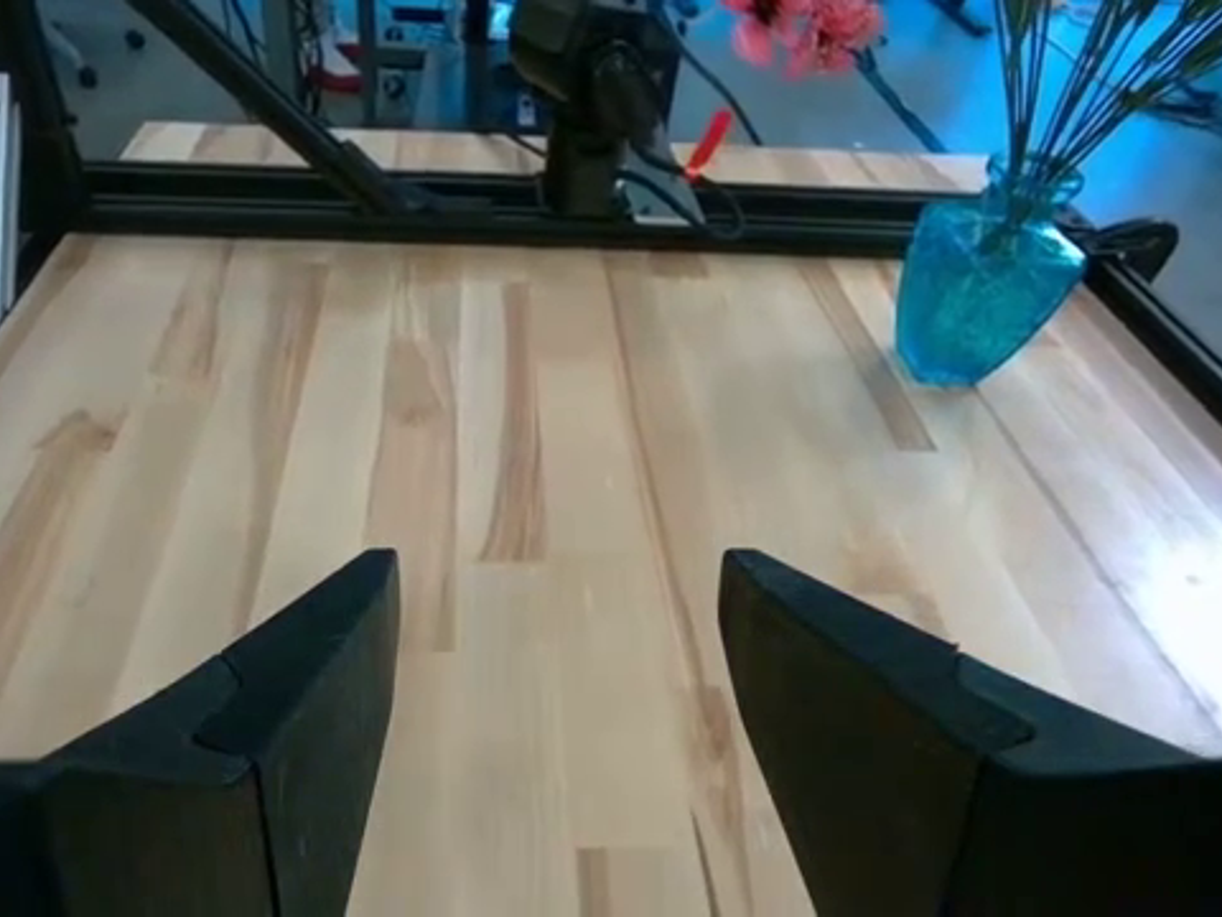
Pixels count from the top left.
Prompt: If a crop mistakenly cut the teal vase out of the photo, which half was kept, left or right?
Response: left

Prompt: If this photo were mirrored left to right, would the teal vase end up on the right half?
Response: no

